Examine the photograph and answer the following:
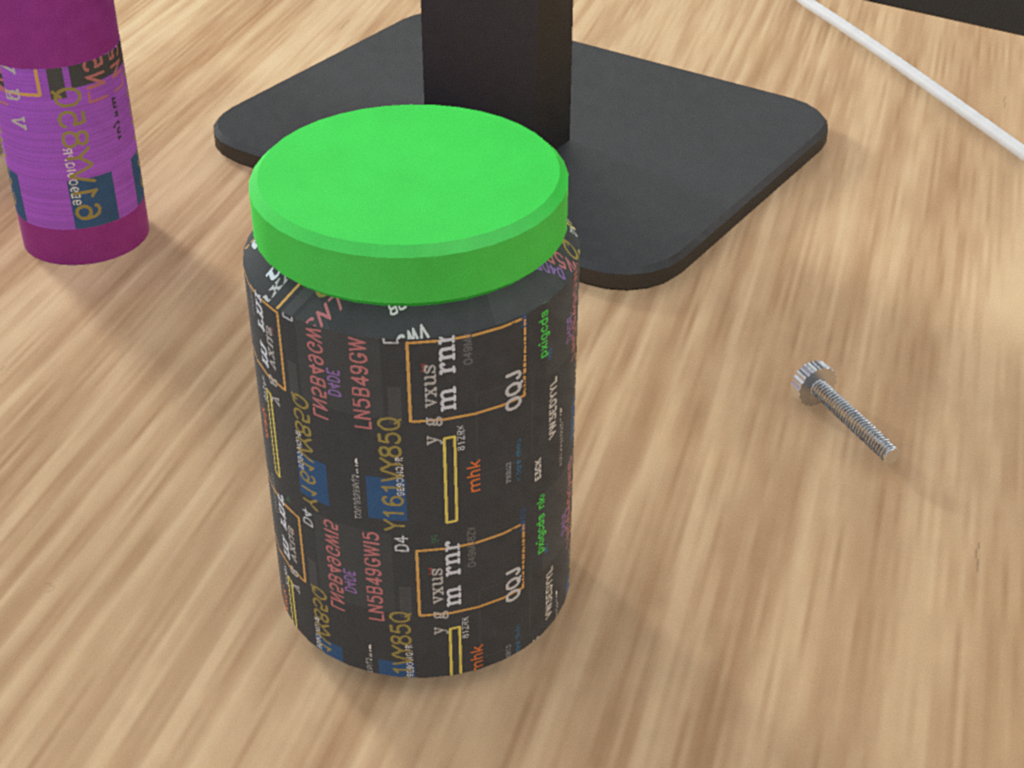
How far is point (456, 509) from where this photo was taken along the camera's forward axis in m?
0.348

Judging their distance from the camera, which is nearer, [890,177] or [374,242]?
[374,242]

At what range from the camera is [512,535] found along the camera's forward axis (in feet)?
1.186

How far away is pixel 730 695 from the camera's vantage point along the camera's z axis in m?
0.382

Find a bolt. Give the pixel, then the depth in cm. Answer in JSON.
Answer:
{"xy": [821, 389], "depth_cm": 47.4}

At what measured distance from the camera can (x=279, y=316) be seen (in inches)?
12.98

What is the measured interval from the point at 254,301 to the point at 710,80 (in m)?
0.374

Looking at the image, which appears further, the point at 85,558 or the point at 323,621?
the point at 85,558

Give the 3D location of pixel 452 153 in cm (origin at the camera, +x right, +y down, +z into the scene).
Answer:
(-1.4, -5.3, 34.6)

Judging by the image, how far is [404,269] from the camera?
12.33 inches

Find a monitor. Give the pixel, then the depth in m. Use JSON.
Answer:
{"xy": [619, 134], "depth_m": 0.620}

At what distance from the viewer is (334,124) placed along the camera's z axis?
0.358 meters

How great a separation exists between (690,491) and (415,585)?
11.7cm

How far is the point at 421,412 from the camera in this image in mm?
331

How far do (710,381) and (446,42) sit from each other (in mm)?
191

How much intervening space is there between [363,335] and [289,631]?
0.372 feet

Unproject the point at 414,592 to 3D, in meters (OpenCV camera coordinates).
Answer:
(-0.023, 0.050, 0.361)

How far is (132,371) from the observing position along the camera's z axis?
0.498 m

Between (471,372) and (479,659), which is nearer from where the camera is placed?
(471,372)
